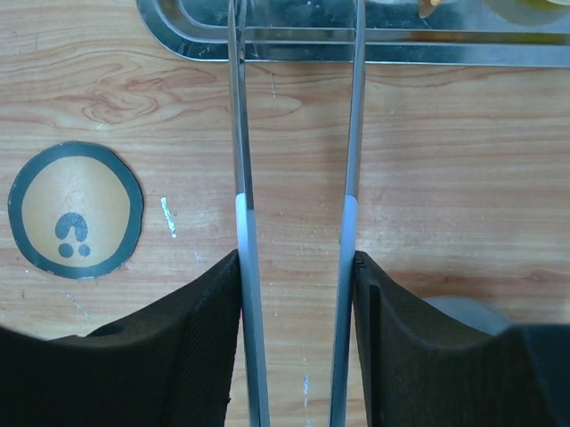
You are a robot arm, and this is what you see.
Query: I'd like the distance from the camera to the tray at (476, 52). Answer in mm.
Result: Somewhere near 200 mm.
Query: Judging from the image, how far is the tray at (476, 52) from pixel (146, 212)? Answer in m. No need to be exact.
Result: Approximately 0.21 m.
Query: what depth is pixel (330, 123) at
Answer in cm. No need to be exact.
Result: Maybe 22 cm.
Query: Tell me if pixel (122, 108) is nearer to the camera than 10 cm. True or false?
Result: false
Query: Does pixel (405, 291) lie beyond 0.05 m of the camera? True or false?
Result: true
